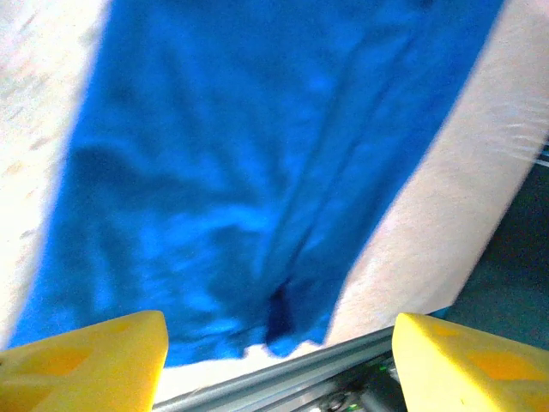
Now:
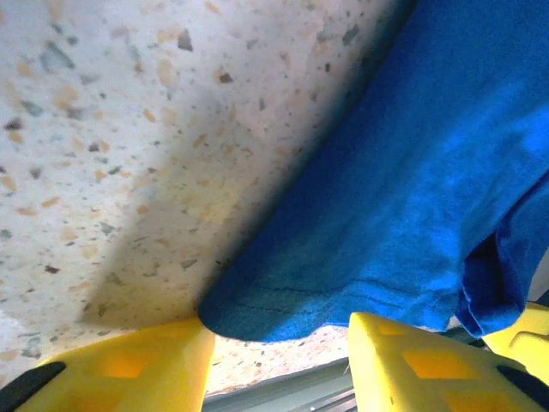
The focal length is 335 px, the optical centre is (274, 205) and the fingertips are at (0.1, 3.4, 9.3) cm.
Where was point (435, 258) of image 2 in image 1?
[197, 313]
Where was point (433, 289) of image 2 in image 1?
[217, 332]
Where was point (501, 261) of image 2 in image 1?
[288, 300]
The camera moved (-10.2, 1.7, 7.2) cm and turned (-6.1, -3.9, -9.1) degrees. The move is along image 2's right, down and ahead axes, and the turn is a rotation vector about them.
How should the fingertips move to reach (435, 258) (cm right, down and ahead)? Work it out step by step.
Same point in image 1: (197, 313)
Lens distortion: small
Corrected for the turn = (197, 313) rotated by (6.1, 3.9, 9.1) degrees = (210, 263)
Disparity in x = 210 - 435 = -225 px
Pixels from centre = 210 - 274 = -64 px
Depth = (focal length * move right - pixels from centre * move ahead) / disparity = (335 * (-10.2) - (-64) * 7.2) / (-225) = (-3417 - (-460.8)) / (-225) = -2956.2 / (-225) = 13.1 cm
Right of the camera = (x - centre x) * depth / focal length = (435 - 274) * 13.1 / 335 = 6.3 cm
Down from the camera = (y - centre y) * depth / focal length = (258 - 205) * 13.1 / 335 = 2.1 cm
Offset = (right, down, depth) - fingertips = (6.3, 2.1, 13.1) - (0.1, 3.4, 9.3) = (6.2, -1.3, 3.8) cm
Between the fingers? no
